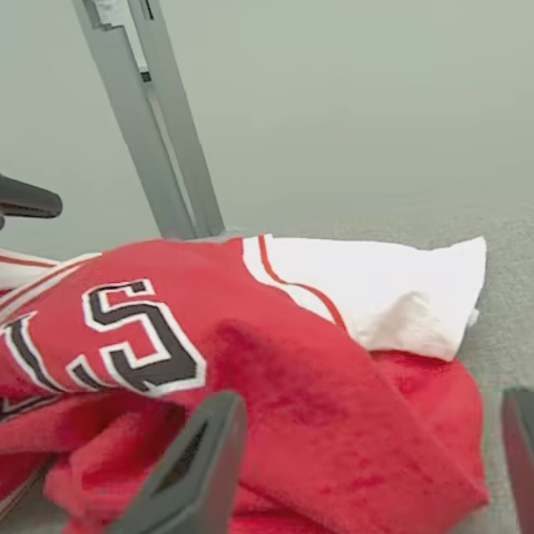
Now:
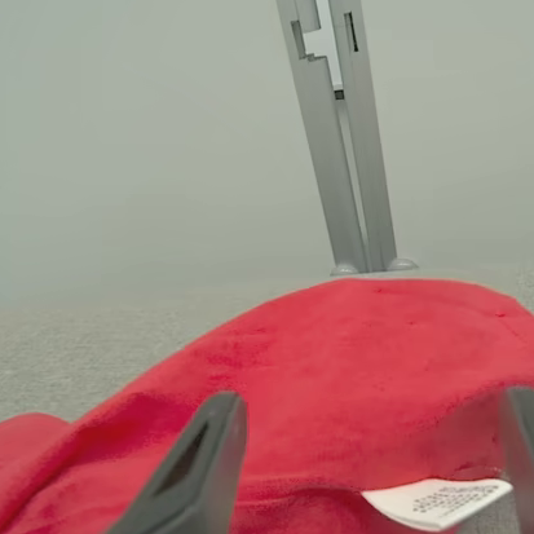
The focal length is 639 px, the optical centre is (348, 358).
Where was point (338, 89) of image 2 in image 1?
[144, 71]
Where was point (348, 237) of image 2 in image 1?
[172, 209]
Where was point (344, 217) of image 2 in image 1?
[165, 192]
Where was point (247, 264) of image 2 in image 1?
[70, 247]
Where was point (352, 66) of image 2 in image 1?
[149, 34]
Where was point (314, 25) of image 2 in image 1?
out of view
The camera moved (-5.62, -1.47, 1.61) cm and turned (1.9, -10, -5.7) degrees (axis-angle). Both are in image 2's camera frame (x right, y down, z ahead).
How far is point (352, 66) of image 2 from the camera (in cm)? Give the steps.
In image 1: (149, 34)
Lens distortion: small
Without the rotation = (149, 34) rotated by (-1.9, 10, 5.7) degrees = (298, 59)
Shift in x = 298 - 352 = -54 px
Pixels from centre = 298 - 348 = -50 px
Depth = (focal length · move right - pixels from centre · move ahead) / shift = (639 · (-5.62) - (-50) · 1.61) / (-54) = (-3591.18 - (-80.5)) / (-54) = -3510.68 / (-54) = 65.0 cm
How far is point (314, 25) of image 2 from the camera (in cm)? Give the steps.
In image 1: out of view, so can't triangulate
Depth by eye ≈ 62.4 cm
